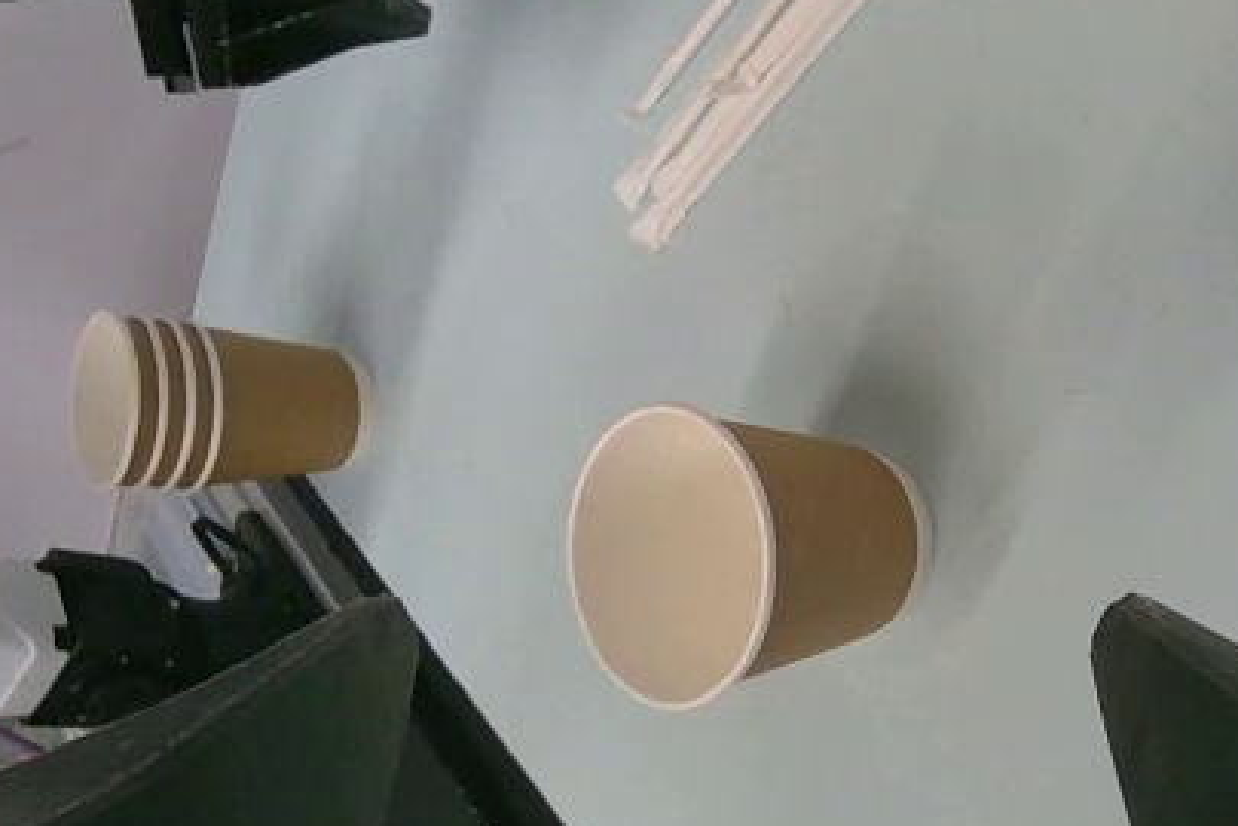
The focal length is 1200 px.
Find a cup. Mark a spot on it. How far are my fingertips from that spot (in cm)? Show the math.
Where the fingertips would meet: at (749, 617), depth ≈ 14.9 cm
Cup: at (811, 567), depth ≈ 33.5 cm
Ahead = object depth - fingertip depth = 33.5 - 14.9 = 18.6 cm
Right of the fingertips ≈ 1.6 cm
Down from the fingertips ≈ 0.7 cm
Straight-line distance = sqrt(ahead^2 + right^2 + down^2) = sqrt(18.6^2 + 1.6^2 + 0.7^2) = 18.7 cm
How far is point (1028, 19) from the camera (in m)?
0.366
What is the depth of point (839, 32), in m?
0.418
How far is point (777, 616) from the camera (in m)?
0.325
